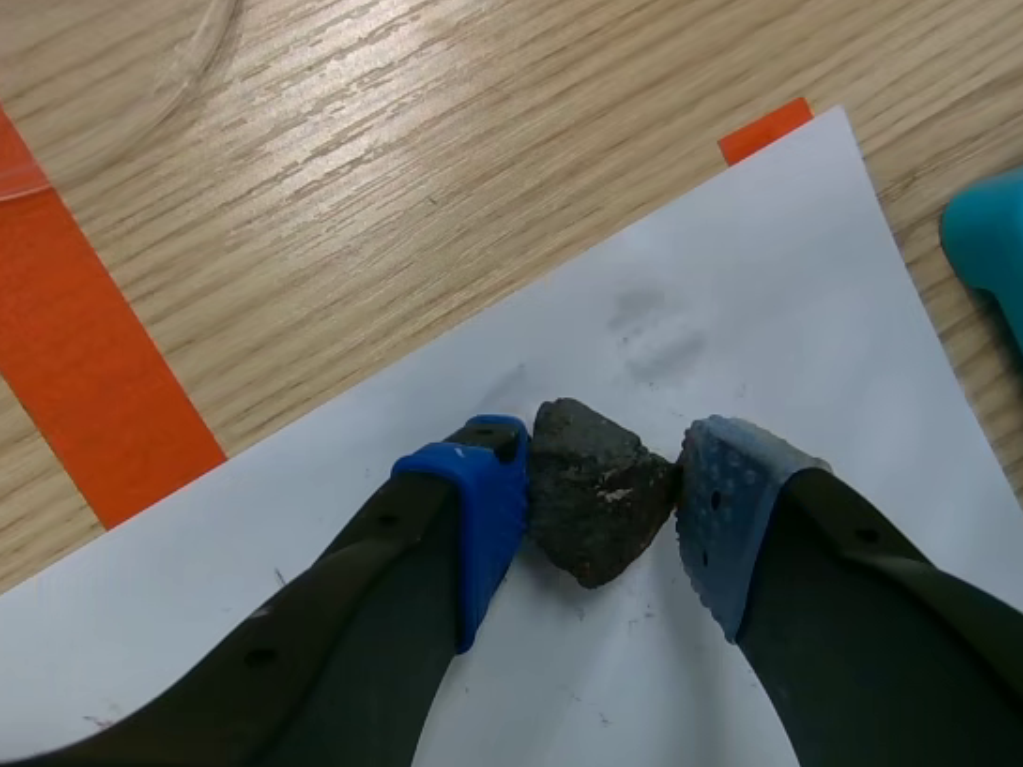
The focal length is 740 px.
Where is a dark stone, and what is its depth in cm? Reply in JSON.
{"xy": [603, 492], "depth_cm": 11.9}
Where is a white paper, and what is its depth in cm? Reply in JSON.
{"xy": [603, 737], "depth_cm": 12.1}
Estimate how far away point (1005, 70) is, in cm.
13.6
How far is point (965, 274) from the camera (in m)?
0.133
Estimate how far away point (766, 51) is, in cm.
12.6
